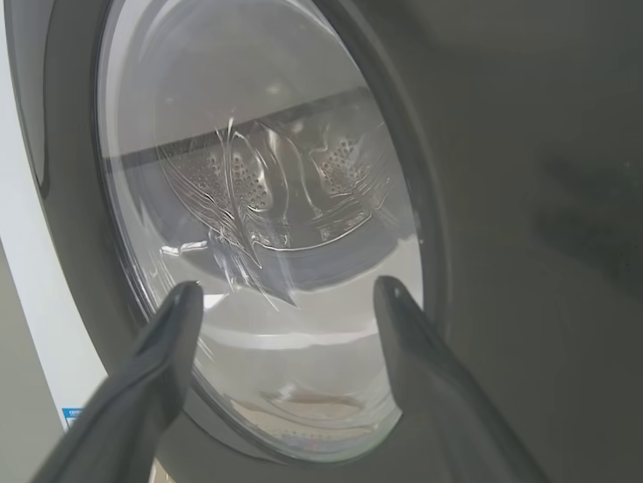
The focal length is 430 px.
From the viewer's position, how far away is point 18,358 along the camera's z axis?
743mm

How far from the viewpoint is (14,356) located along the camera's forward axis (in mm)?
746

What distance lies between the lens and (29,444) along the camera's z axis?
24.04 inches

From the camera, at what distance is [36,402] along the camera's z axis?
671 millimetres

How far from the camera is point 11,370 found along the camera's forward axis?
2.371 ft

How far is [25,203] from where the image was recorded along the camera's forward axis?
0.40m
